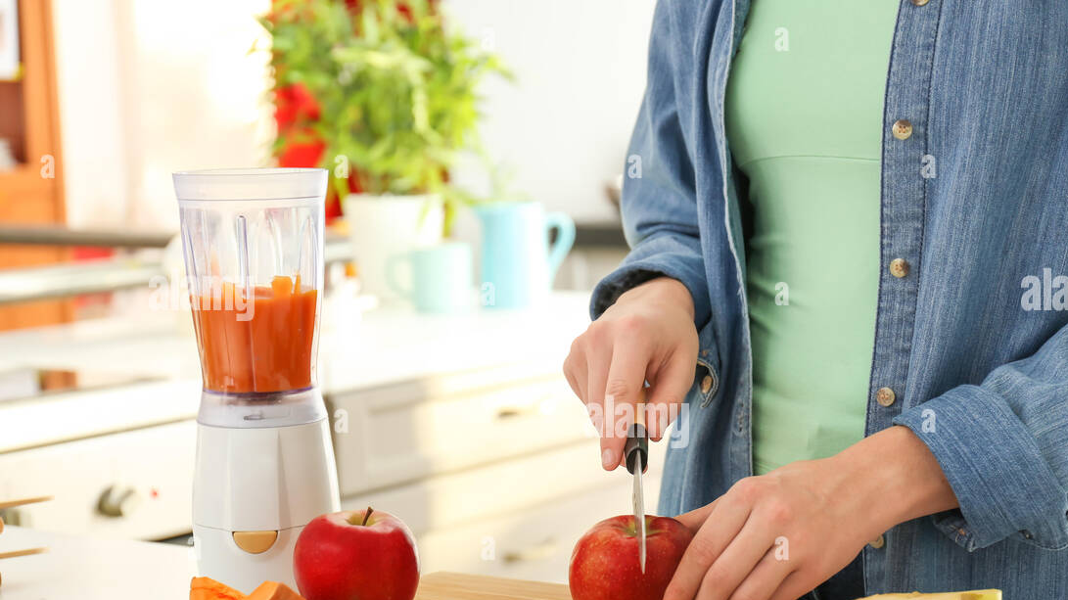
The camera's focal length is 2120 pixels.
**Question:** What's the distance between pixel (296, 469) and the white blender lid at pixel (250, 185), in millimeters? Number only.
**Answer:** 268

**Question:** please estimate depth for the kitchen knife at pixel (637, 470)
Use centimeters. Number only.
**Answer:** 134.1

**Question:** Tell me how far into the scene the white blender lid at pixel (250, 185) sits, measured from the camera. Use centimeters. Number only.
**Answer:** 158.5

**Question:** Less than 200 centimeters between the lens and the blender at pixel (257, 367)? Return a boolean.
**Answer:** true

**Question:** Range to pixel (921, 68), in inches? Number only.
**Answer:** 55.2

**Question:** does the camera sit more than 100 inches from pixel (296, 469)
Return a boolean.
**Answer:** false

